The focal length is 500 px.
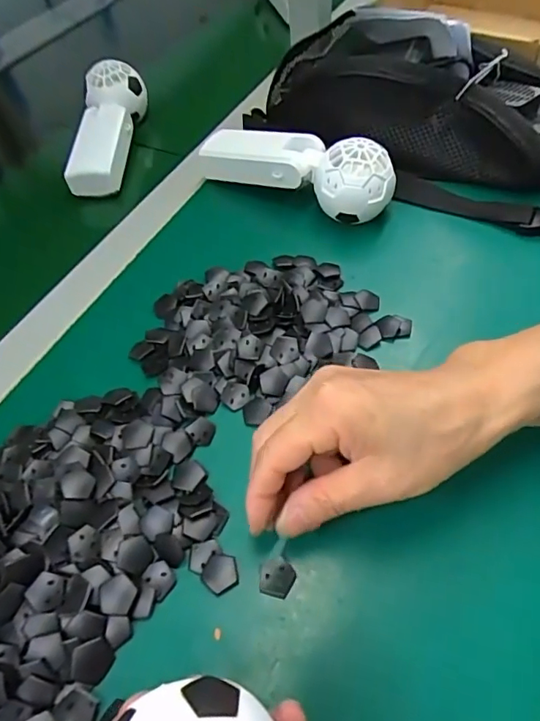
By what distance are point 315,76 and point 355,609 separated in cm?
41.5

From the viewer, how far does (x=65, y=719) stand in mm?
225

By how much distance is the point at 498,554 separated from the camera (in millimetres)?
263

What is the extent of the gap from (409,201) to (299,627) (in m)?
0.339

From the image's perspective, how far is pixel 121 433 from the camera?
0.302 metres

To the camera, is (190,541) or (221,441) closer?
(190,541)

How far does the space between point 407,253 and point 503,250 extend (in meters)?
0.073

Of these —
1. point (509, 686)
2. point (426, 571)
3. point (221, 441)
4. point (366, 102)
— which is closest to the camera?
point (509, 686)

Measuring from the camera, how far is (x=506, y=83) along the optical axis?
16.22 inches

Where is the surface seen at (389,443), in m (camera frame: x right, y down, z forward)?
(0.052, 0.036, 0.217)

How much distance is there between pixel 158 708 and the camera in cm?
15.9

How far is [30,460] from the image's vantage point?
0.961 feet

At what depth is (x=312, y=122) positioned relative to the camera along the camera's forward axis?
496 mm

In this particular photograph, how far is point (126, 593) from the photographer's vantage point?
0.253 m

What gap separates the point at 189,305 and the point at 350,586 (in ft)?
0.703

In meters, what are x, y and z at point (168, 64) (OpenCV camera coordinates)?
(-0.172, -0.502, 0.847)

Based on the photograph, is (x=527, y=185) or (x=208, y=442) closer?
(x=208, y=442)

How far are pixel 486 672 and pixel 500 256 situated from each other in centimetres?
28.2

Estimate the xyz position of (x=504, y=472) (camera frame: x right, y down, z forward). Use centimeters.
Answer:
(13.1, 6.2, 27.8)

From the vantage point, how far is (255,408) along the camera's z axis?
0.318 m

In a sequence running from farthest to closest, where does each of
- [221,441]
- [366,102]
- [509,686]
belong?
1. [366,102]
2. [221,441]
3. [509,686]

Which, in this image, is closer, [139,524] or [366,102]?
[139,524]

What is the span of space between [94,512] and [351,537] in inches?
5.63
